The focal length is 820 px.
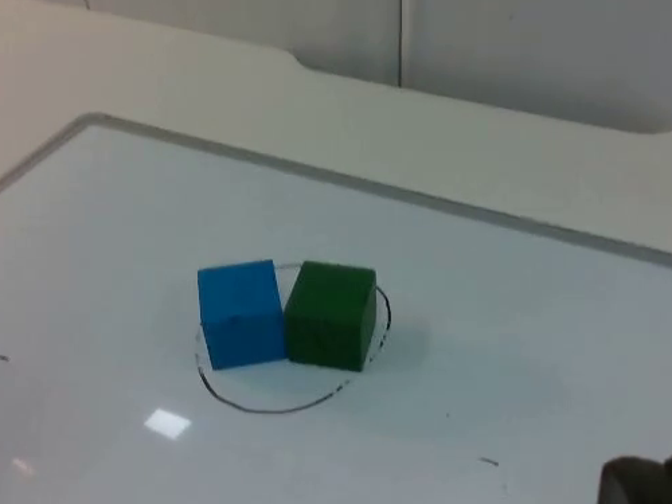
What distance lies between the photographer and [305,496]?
0.452 meters

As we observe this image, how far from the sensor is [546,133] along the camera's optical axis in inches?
28.94

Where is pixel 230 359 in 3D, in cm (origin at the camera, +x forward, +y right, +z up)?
(52.1, -6.7, -6.9)

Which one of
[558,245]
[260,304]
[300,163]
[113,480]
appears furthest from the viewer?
[300,163]

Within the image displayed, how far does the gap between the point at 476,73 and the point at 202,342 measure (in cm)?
41.5

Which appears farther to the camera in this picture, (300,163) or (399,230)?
(300,163)

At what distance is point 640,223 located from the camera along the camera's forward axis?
63.2 cm

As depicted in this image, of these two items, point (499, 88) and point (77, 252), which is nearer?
point (77, 252)

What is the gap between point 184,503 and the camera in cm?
45.3

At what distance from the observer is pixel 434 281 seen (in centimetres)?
58.5

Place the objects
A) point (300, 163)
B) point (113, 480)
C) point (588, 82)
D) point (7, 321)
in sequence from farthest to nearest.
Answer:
point (588, 82), point (300, 163), point (7, 321), point (113, 480)

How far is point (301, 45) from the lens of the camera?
879 millimetres

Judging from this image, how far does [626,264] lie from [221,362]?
0.979 ft

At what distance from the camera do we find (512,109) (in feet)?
2.671

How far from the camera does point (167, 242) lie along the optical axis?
63.1cm

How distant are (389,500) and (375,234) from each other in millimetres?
235

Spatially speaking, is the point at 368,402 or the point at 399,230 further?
the point at 399,230

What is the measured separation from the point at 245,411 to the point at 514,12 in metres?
0.455

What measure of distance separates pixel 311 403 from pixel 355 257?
0.466 ft

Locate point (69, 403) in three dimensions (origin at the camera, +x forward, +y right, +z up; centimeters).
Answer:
(51.2, -16.6, -9.5)

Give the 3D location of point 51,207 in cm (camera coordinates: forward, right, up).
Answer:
(67.1, -22.9, 3.5)

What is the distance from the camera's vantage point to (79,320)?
1.867ft

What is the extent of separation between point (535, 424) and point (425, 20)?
451 millimetres
